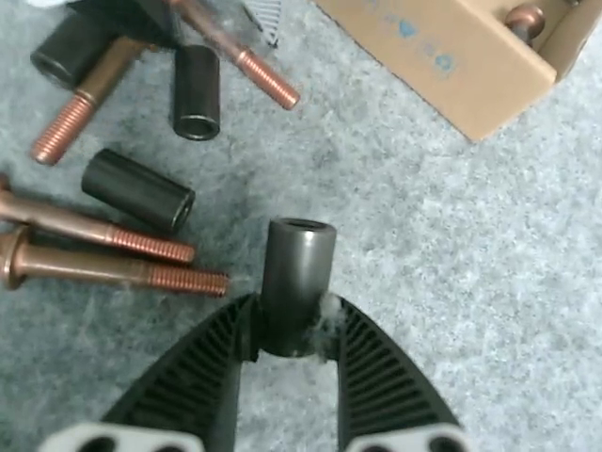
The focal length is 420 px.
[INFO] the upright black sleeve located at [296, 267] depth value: 11.3cm
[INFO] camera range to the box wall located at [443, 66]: 18.8cm
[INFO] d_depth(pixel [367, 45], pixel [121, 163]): 6.4cm
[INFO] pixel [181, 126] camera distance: 16.2cm
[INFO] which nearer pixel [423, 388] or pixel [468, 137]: pixel [423, 388]
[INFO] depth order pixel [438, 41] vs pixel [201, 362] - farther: pixel [438, 41]
